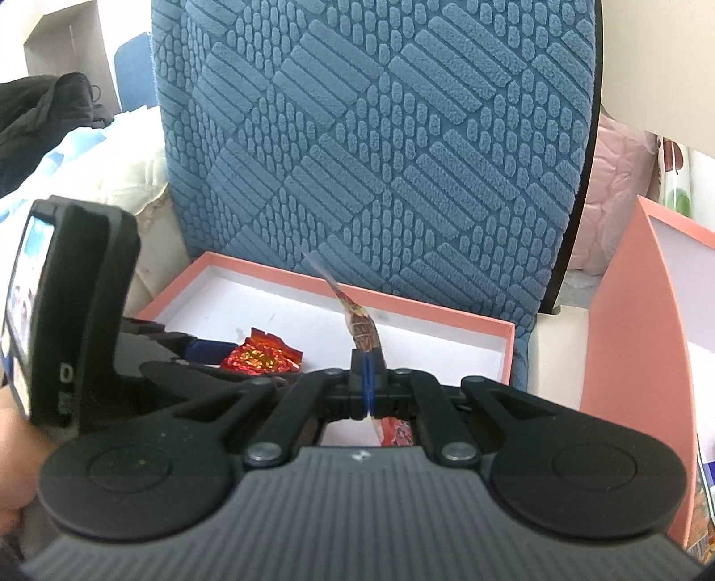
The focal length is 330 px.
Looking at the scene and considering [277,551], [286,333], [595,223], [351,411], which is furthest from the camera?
[595,223]

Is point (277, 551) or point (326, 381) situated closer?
point (277, 551)

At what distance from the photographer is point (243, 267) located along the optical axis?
326 millimetres

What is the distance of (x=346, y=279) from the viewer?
1.037 ft

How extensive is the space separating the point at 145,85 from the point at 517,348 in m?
1.905

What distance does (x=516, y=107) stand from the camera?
182 mm

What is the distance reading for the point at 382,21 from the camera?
0.174 metres

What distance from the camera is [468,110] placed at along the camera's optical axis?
193mm

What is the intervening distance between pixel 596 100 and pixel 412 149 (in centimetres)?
14.8

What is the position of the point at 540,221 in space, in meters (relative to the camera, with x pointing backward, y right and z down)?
(-0.218, 0.130, -0.043)

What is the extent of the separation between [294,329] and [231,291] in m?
0.091

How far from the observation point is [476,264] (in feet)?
0.855

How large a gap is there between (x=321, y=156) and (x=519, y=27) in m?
0.180

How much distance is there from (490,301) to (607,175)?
2.252 feet

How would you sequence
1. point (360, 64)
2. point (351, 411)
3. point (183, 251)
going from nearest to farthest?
point (351, 411), point (360, 64), point (183, 251)

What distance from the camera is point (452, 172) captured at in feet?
0.738

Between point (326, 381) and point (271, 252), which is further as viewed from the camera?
point (271, 252)

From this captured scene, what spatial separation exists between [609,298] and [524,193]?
0.353 ft

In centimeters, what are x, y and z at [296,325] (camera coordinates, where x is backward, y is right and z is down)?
(-28.7, -6.1, 4.0)

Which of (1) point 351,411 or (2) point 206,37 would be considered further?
(2) point 206,37

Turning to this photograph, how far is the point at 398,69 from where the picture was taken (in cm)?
19.3

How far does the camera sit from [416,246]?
0.272m

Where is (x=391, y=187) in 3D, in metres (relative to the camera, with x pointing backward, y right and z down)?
(-0.251, 0.021, -0.071)
